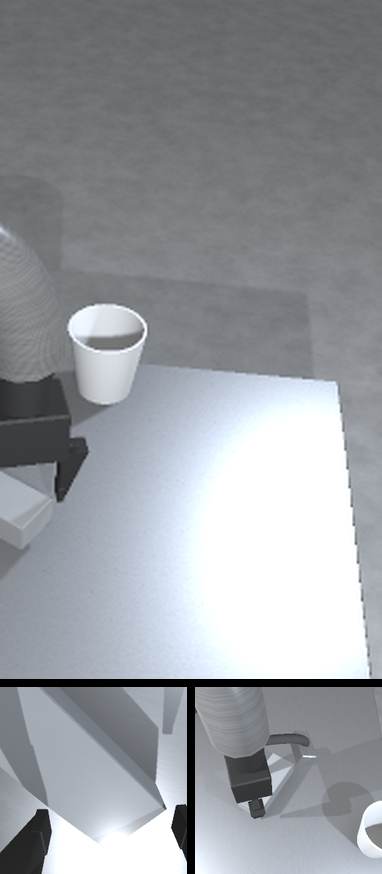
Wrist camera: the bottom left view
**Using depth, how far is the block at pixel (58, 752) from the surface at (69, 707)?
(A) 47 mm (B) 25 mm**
(B) 25 mm

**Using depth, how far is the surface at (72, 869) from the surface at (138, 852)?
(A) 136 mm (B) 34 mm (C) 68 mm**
(C) 68 mm

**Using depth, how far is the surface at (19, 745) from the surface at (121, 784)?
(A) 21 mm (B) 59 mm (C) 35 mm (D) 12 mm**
(B) 59 mm

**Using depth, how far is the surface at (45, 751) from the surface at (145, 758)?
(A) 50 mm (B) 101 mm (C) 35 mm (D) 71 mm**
(D) 71 mm

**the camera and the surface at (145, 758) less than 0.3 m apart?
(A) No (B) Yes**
(B) Yes

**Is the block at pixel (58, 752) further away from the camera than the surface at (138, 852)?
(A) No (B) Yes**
(A) No

